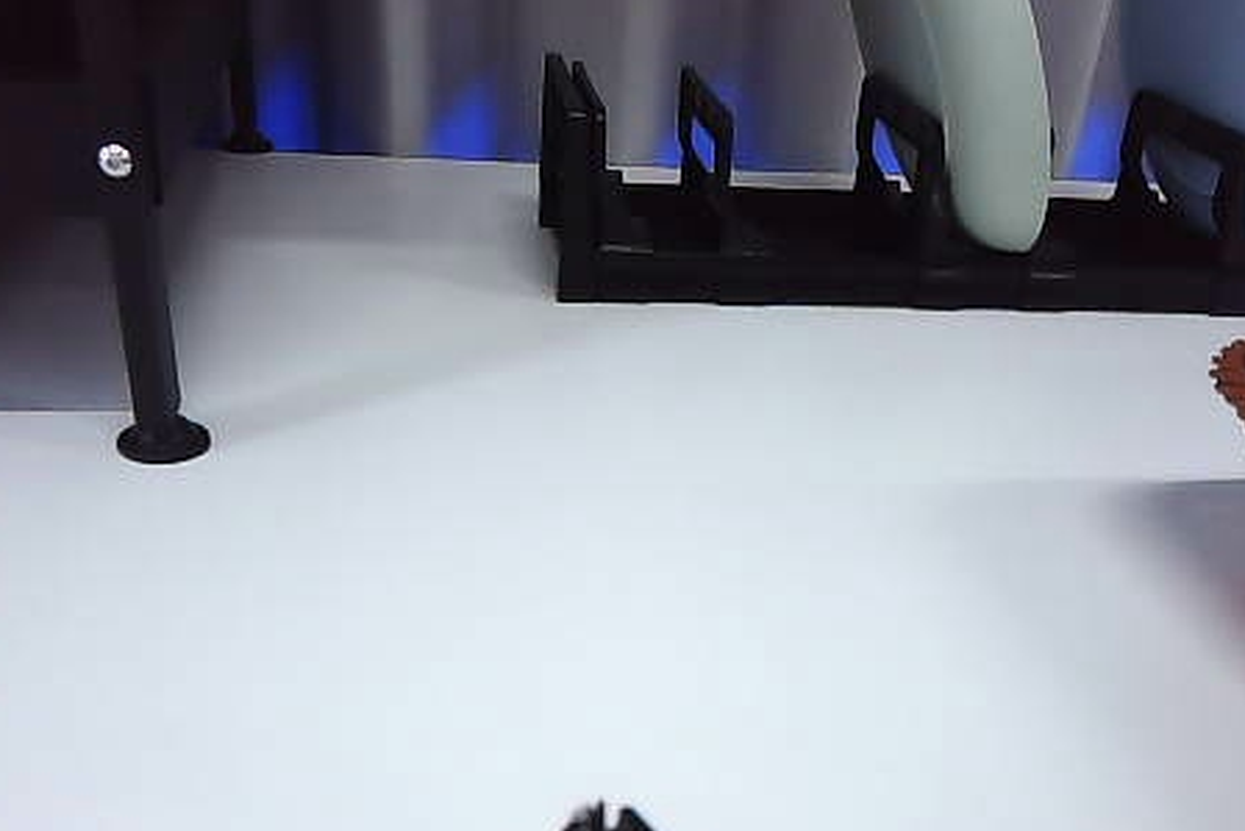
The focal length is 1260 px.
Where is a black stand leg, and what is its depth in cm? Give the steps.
Pixel: (162, 440)
Edges: (152, 213), (165, 463)
Apparent span = sqrt((165 - 152)^2 + (463 - 213)^2) = 250 px
Physical span: about 7.6 cm
Depth = focal length * physical span / apparent span = 1260 * 7.6 / 250 = 38.3 cm
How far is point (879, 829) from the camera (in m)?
0.284
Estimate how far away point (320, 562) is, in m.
0.356
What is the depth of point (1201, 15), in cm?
55.4
